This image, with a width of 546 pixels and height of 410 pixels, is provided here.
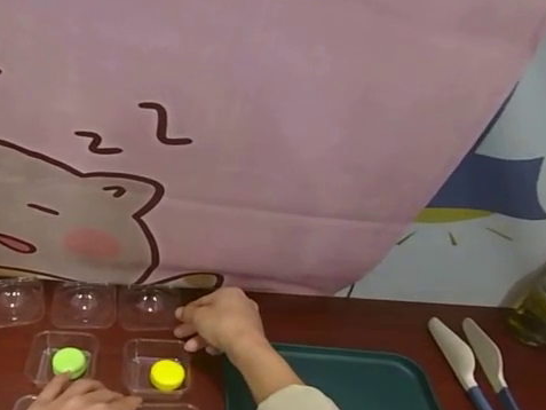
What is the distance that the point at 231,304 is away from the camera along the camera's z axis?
557mm

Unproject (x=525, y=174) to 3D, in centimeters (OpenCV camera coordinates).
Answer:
(23.2, -3.0, 60.3)

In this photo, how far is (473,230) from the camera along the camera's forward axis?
2.259ft

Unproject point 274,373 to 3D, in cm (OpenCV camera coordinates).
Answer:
(0.2, 15.9, 46.7)

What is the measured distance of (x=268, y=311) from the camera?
79.1cm

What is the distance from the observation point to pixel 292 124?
1.577ft

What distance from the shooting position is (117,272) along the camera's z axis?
2.059 feet

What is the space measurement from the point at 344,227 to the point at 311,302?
26.0 centimetres

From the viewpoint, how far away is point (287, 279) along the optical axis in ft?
2.154

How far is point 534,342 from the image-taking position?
73.8 centimetres

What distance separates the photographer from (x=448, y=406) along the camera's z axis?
2.047ft

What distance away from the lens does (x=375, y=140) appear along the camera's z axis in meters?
0.499

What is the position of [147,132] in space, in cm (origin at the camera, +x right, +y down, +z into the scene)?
(-10.9, -7.2, 47.2)

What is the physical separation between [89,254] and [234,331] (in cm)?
20.0
